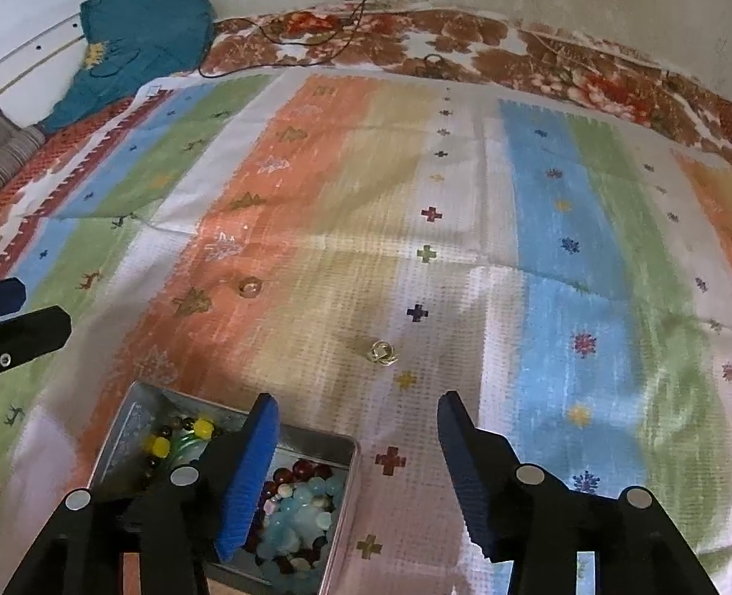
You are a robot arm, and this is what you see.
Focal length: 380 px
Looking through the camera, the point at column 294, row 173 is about 0.403 metres away.
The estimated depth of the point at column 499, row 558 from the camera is 0.064 metres.
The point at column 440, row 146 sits 0.429 metres from the camera.
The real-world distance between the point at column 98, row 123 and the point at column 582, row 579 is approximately 0.960 metres.
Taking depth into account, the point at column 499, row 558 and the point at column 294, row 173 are 0.404 metres apart.
